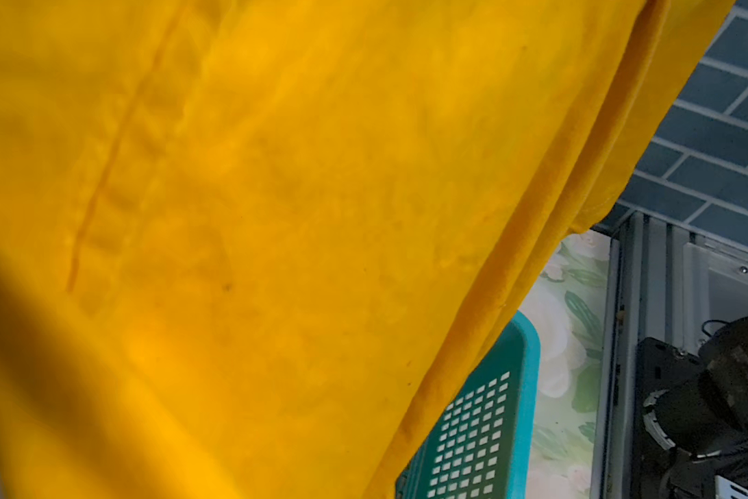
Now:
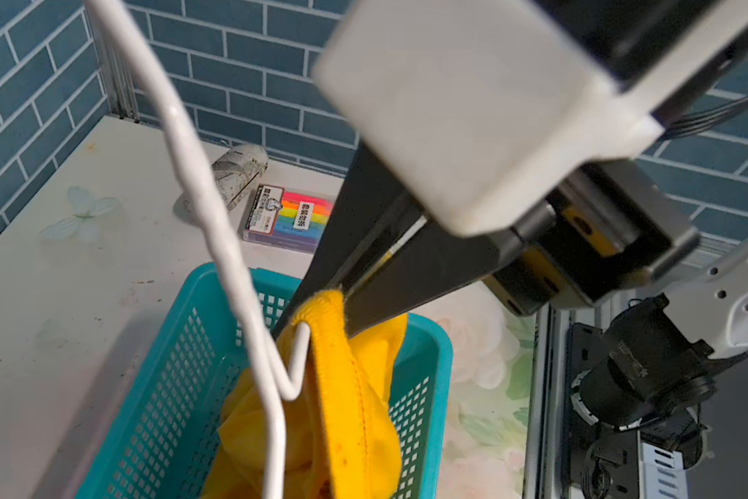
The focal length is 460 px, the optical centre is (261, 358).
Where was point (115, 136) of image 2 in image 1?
hidden
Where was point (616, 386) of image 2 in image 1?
[705, 408]
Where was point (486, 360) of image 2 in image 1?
[550, 365]
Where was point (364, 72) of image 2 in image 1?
moved
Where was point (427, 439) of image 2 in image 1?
[511, 444]
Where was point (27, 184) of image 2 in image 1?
hidden
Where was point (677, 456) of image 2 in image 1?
out of view
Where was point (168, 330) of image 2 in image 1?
hidden
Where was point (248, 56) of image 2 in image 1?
hidden
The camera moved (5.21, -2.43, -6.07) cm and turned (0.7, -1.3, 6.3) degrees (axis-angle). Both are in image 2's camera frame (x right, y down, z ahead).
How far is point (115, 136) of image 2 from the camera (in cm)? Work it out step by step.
Match in image 1: hidden, so can't triangulate
Depth by eye ≈ 72.6 cm
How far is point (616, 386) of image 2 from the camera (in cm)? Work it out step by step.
Match in image 1: (705, 408)
Lens distortion: small
Corrected for the turn = (705, 408) rotated by (-0.7, 1.3, -6.3) degrees = (729, 364)
Shift in x = 729 - 616 = 113 px
Pixels from centre = 729 - 261 = 468 px
Depth = (focal length · move right - pixels from centre · move ahead) / shift = (460 · 5.21 - 468 · (-6.07)) / 113 = (2396.6 - (-2840.76)) / 113 = 5237.36 / 113 = 46.3 cm
